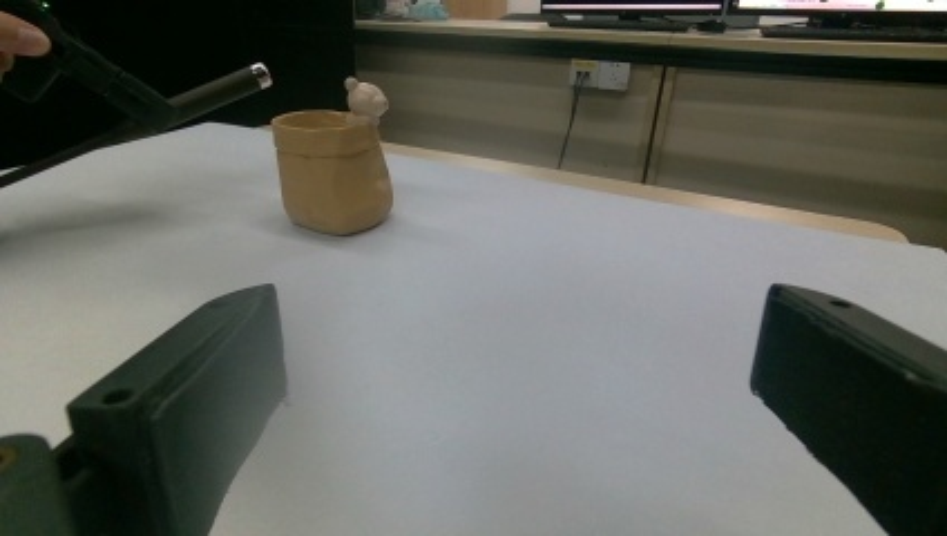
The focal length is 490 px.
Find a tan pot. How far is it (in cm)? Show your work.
Position in the image: (329, 157)
Edge pixels: (279, 179), (385, 163)
Size in pixels = sqrt((385 - 279)^2 + (179 - 163)^2) = 107 px
Physical size ≈ 7.8 cm
Depth = focal length * physical size / size in pixels = 490 * 7.8 / 107 = 35.7 cm
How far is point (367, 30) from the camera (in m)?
1.56
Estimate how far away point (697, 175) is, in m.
1.45
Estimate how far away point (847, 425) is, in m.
0.07
